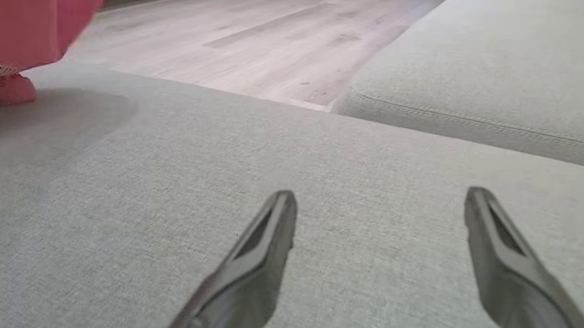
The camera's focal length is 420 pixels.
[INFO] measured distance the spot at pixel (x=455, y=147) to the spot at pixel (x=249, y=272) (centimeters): 28
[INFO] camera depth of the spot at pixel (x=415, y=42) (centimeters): 67
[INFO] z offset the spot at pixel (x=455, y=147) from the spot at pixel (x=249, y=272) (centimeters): 24
